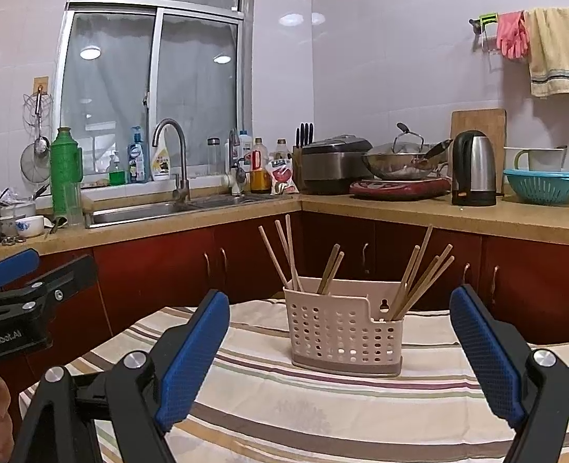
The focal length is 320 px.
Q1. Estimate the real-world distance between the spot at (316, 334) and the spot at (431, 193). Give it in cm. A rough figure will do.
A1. 80

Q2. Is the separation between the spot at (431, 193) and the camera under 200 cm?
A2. Yes.

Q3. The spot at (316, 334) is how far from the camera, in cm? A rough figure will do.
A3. 49

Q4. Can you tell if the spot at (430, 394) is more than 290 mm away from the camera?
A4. Yes.

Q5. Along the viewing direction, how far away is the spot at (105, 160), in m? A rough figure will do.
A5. 1.46

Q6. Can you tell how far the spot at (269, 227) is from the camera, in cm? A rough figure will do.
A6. 118

